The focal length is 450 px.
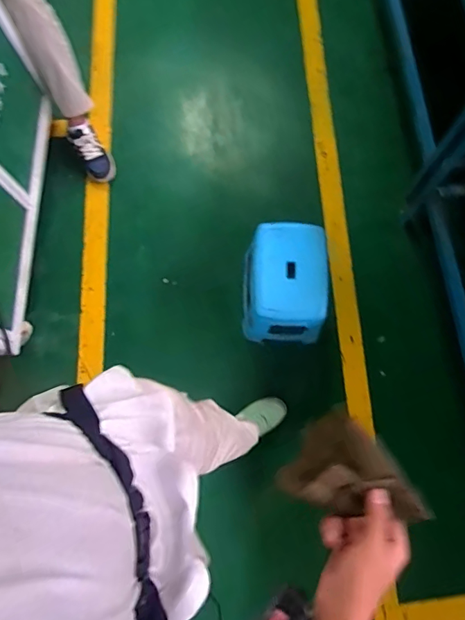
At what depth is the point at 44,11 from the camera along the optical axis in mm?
1331

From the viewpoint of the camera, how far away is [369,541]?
18.74 inches

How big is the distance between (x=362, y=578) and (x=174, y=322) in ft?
4.06

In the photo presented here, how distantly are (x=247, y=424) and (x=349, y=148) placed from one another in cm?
128.3

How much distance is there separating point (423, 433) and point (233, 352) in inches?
30.24

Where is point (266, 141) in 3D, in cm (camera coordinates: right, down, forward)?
(14.3, -68.0, 172.2)

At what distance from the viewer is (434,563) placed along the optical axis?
4.920 ft

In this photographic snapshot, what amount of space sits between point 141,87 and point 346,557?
1.93 meters

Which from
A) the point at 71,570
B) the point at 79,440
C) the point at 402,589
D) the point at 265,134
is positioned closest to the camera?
the point at 71,570

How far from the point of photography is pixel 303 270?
134.8 cm

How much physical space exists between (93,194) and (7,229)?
1.387 ft

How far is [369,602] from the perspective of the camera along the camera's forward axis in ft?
1.49

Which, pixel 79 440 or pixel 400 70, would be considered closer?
pixel 79 440

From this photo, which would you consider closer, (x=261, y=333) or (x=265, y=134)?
(x=261, y=333)

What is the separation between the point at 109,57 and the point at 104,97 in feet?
0.58

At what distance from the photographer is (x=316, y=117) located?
5.692 ft

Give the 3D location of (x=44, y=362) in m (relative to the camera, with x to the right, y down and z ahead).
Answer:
(-0.621, 0.158, 1.571)

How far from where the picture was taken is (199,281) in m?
1.64

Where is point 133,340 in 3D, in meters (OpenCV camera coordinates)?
(-0.338, 0.091, 1.621)

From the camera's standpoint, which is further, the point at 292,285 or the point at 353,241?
the point at 353,241

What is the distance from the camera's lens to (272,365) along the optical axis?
161.7 cm

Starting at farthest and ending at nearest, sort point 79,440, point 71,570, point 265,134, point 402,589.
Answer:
1. point 265,134
2. point 402,589
3. point 79,440
4. point 71,570

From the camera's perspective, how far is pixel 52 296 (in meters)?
1.64
